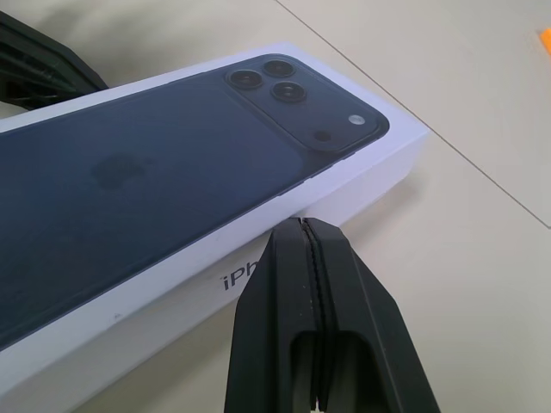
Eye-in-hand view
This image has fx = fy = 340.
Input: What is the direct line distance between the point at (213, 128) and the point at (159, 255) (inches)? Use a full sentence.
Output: The actual distance between the point at (213, 128) and the point at (159, 255) is close to 2.1 in.
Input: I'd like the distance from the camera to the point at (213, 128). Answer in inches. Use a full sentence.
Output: From where the picture was taken, the point at (213, 128) is about 4.7 in away.
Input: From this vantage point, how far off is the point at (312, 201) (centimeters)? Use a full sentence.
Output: In camera coordinates, the point at (312, 201) has a depth of 10.3 cm.
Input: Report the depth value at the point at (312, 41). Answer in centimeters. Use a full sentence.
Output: The camera sees the point at (312, 41) at a depth of 23.1 cm.
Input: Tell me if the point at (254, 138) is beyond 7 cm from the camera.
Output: Yes
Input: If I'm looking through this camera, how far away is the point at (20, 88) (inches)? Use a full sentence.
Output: The camera sees the point at (20, 88) at a depth of 5.7 in.
